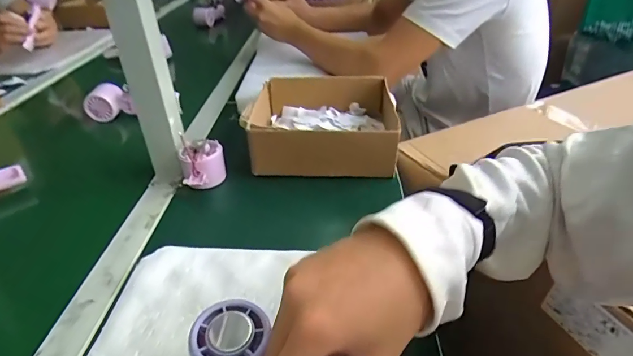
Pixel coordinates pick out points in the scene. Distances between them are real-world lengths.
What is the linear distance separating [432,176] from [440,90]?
0.381m

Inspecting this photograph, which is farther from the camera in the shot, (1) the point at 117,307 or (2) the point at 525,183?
(1) the point at 117,307

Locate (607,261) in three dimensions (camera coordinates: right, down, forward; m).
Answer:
(0.210, 0.061, 0.288)

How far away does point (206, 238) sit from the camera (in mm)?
534

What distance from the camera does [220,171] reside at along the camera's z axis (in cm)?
53.1

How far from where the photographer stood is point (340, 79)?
2.213 ft

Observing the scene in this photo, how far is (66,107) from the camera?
40.31 inches

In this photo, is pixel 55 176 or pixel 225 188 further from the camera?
pixel 55 176

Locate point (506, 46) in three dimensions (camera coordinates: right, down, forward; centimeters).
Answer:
(37.1, -25.7, 77.8)

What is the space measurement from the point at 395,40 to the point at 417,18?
0.053 metres

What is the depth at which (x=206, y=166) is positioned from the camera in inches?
20.30

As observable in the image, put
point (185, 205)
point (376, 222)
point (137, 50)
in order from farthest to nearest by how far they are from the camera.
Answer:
point (185, 205) > point (137, 50) > point (376, 222)

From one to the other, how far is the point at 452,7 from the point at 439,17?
26mm

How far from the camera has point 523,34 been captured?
0.766 meters

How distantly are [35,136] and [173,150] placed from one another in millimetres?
718

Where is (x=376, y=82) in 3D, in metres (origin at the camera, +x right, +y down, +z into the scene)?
(0.100, -0.158, 0.664)

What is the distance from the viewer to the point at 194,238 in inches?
20.87

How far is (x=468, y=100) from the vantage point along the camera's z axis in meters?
0.901

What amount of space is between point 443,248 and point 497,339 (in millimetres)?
421

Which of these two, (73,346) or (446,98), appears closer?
(73,346)

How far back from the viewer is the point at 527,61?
81.7 cm

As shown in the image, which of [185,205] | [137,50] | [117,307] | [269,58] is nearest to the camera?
[117,307]

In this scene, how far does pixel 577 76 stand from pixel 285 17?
1.868 metres
